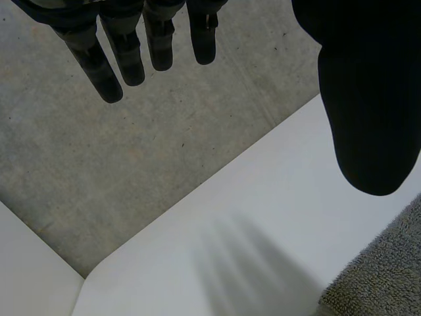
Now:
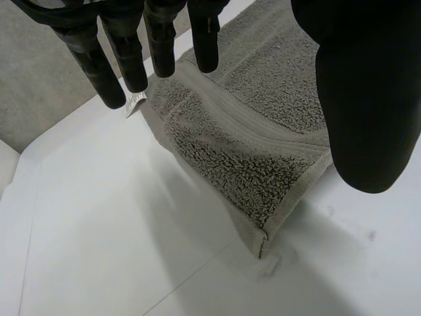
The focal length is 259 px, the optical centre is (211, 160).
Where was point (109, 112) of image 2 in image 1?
[167, 249]
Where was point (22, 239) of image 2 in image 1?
out of view
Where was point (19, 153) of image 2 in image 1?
[83, 278]
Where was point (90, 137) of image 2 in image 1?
[146, 284]
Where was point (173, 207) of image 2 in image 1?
out of view
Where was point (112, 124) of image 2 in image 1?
[168, 270]
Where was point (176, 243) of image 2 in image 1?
out of view
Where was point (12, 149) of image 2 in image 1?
[77, 275]
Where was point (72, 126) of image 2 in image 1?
[133, 256]
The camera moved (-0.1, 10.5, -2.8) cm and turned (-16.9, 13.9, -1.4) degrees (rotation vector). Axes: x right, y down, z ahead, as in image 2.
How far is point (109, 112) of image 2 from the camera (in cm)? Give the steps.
In image 1: (167, 249)
Lens distortion: small
With the camera's turn undone = (167, 249) rotated by (16.9, -13.9, 1.4) degrees = (101, 171)
Parallax in y = 171 - 112 = 59 px
Pixels from centre = 171 - 160 = 11 px
Depth = (focal length * move down - pixels from centre * move ahead) / parallax = (259 * 10.5 - 11 * (-2.8)) / 59 = (2719.5 - (-30.8)) / 59 = 2750.3 / 59 = 46.6 cm
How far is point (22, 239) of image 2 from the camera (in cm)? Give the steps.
In image 1: out of view, so can't triangulate
Estimated depth ~ 29.5 cm
